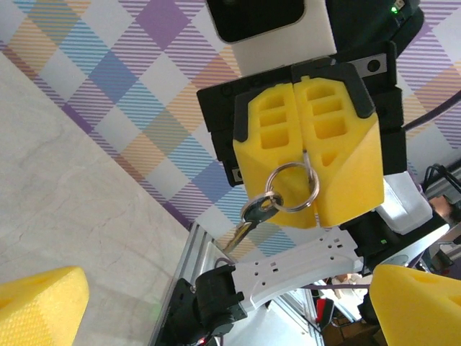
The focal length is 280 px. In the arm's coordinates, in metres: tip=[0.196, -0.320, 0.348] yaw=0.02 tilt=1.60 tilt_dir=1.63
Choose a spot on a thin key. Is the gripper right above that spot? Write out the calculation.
Thin key: pixel (253, 213)
Going straight down, the gripper lands at: (228, 281)
Gap right in the picture ~ -0.007 m (measured parallel to the ground, though from here the point appears right of the landing spot)
Gap up in the picture ~ 0.012 m
Picture right, in the arm's axes = (cos(yaw), sin(yaw)) = (cos(0.02), sin(0.02)) = (1.000, 0.020)
Picture up, in the arm's axes = (-sin(yaw), cos(yaw)) = (-0.020, 1.000)
Move = gap right * picture right + gap up * picture up = -0.007 * (1.000, 0.020) + 0.012 * (-0.020, 1.000) = (-0.007, 0.012) m
Target = tip + move = (0.196, -0.320) + (-0.007, 0.012) = (0.189, -0.308) m
Distance to move = sqrt((-0.007)**2 + 0.012**2) = 0.014 m
Lined up (within 0.02 m)? 0.014 < 0.02, so yes
